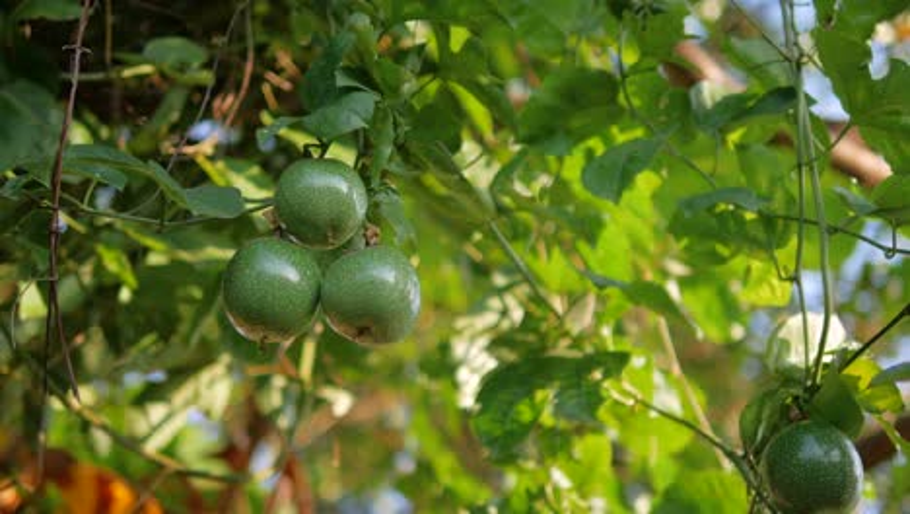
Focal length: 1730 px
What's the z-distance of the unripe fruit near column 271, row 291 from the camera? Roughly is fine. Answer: around 0.9 m
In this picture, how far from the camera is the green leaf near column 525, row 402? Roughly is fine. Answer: around 1.2 m
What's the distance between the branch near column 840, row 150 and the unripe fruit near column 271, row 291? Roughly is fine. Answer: around 0.7 m
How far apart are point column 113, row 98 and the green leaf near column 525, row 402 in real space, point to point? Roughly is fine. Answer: around 0.4 m
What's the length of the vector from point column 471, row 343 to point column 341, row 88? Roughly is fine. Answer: around 0.5 m
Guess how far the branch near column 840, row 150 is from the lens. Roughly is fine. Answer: around 1.5 m
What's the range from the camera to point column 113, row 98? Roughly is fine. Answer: around 1.3 m
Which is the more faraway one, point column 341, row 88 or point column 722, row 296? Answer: point column 722, row 296
